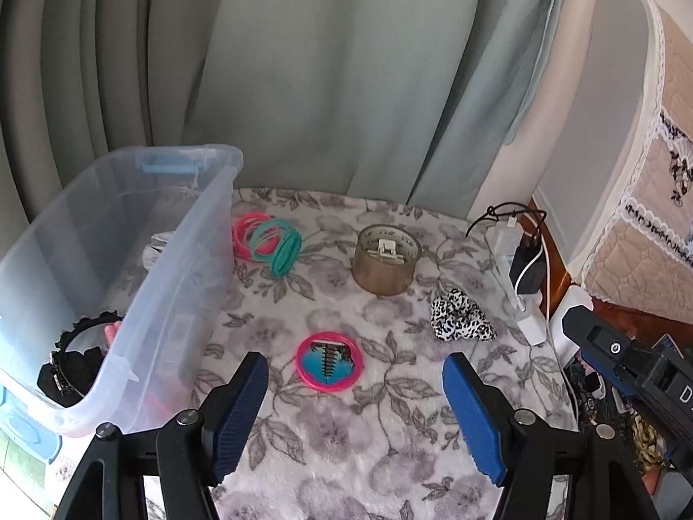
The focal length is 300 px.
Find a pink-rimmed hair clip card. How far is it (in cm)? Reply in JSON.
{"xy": [327, 362], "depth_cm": 31.4}
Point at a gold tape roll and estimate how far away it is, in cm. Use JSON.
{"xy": [386, 260], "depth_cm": 38.6}
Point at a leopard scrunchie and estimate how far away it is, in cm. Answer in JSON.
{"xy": [459, 316], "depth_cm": 35.7}
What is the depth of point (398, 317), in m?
0.373
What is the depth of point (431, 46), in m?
0.297
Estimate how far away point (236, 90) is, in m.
0.360
